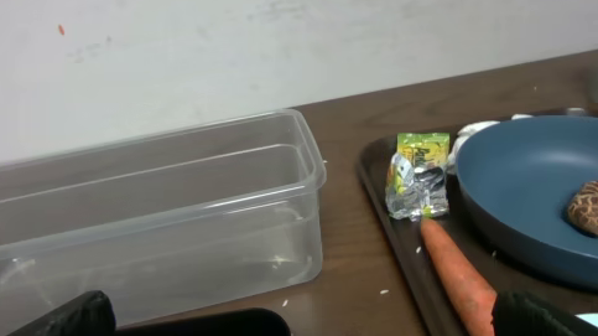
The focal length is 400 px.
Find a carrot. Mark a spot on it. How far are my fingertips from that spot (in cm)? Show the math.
Where the fingertips would meet: at (301, 310), depth ≈ 9.5 cm
Carrot: at (471, 293), depth ≈ 26.0 cm
Forward = object depth - fingertip depth = 26.0 - 9.5 = 16.5 cm
Right of the fingertips ≈ 10.8 cm
Down from the fingertips ≈ 4.7 cm
Total distance = sqrt(forward^2 + right^2 + down^2) = sqrt(16.5^2 + 10.8^2 + 4.7^2) = 20.3 cm
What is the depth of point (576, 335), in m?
0.070
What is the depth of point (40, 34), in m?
0.521
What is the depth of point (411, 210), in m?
0.356
